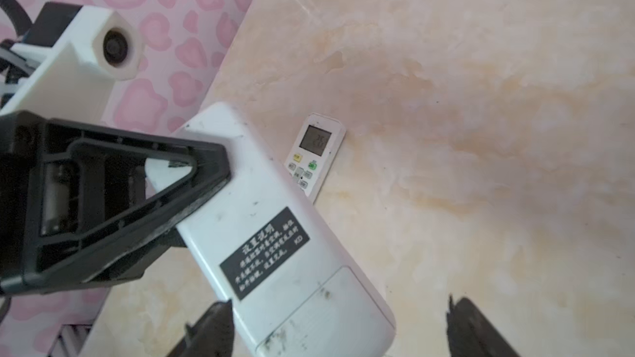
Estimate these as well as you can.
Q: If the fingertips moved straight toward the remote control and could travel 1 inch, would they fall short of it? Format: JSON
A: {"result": true}
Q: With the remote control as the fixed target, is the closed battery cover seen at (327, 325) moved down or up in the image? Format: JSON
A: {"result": "up"}
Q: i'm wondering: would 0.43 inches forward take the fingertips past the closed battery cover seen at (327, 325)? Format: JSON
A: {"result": false}
